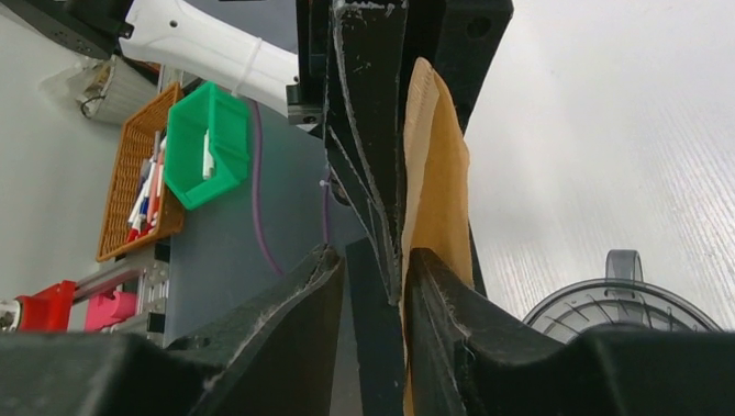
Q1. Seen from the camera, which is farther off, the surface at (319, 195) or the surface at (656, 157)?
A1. surface at (319, 195)

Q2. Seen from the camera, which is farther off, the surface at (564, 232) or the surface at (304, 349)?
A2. surface at (564, 232)

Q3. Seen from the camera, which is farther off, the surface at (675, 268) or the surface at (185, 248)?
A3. surface at (185, 248)

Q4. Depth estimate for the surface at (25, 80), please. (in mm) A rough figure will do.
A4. 2390

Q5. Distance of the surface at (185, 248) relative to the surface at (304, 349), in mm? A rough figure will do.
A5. 777

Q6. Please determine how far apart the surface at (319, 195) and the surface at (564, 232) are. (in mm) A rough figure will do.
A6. 333

